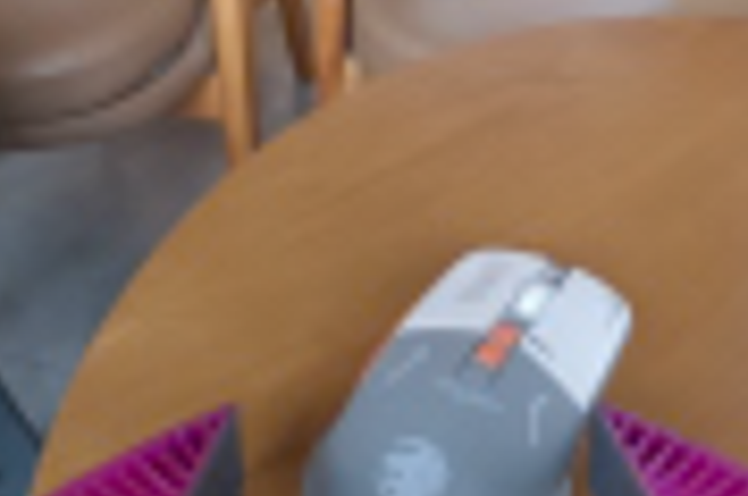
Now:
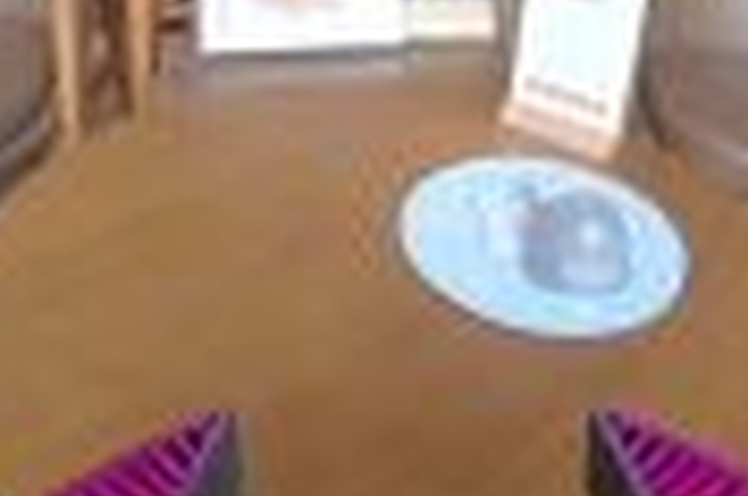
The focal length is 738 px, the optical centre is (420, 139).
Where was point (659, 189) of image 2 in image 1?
out of view
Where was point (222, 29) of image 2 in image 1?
out of view
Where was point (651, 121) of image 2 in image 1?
out of view
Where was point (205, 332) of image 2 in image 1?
out of view
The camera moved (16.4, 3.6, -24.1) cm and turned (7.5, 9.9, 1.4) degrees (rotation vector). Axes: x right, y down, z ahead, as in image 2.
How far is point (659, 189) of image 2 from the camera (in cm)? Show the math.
Match in image 1: out of view, so can't triangulate
Depth ~ 58.0 cm
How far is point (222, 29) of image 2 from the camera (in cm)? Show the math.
Match in image 1: out of view, so can't triangulate
Depth ~ 94.3 cm
